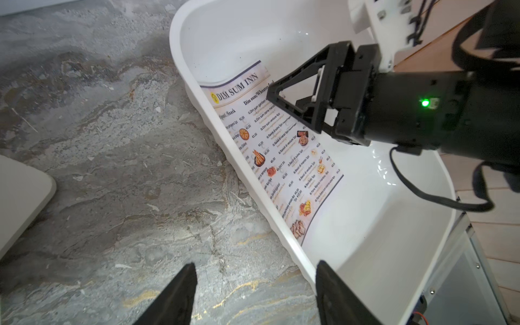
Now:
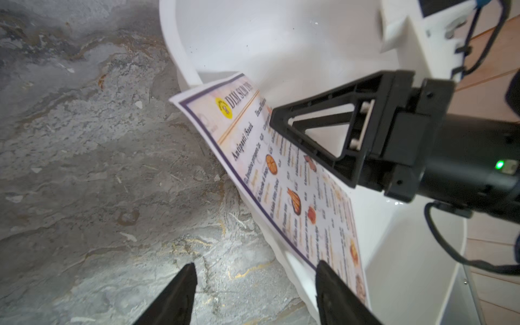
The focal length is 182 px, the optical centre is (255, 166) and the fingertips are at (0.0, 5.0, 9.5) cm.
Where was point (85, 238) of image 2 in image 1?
[123, 207]
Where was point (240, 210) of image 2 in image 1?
[240, 189]
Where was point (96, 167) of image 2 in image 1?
[129, 156]
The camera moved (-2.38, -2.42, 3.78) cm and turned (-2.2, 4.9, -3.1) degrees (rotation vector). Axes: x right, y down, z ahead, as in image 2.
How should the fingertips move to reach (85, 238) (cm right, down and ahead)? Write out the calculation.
In image 1: (123, 207)
Lens distortion: small
Corrected for the turn = (123, 207) rotated by (2.2, -4.9, 3.1) degrees = (97, 194)
Disparity in y = 194 - 238 = -44 px
Pixels from centre = 194 - 166 = 28 px
Depth = (focal length * move down - pixels from centre * move ahead) / disparity = (182 * (-2.42) - 28 * 3.78) / (-44) = (-440.44 - 105.84) / (-44) = -546.28 / (-44) = 12.4 cm
Right of the camera ~ -11.6 cm
Down from the camera ~ 4.6 cm
Offset = (right, down, depth) - fingertips = (-11.6, 4.6, 12.4) - (0.0, 5.0, 9.5) = (-11.6, -0.4, 2.9) cm
Between the fingers? no
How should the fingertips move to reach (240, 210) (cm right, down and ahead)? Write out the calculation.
In image 1: (240, 189)
Lens distortion: small
Corrected for the turn = (240, 189) rotated by (2.2, -4.9, 3.1) degrees = (223, 181)
Disparity in y = 181 - 210 = -29 px
Pixels from centre = 181 - 166 = 15 px
Depth = (focal length * move down - pixels from centre * move ahead) / disparity = (182 * (-2.42) - 15 * 3.78) / (-29) = (-440.44 - 56.7) / (-29) = -497.14 / (-29) = 17.1 cm
Right of the camera ~ -1.4 cm
Down from the camera ~ 3.9 cm
Offset = (right, down, depth) - fingertips = (-1.4, 3.9, 17.1) - (0.0, 5.0, 9.5) = (-1.4, -1.1, 7.6) cm
Between the fingers? no
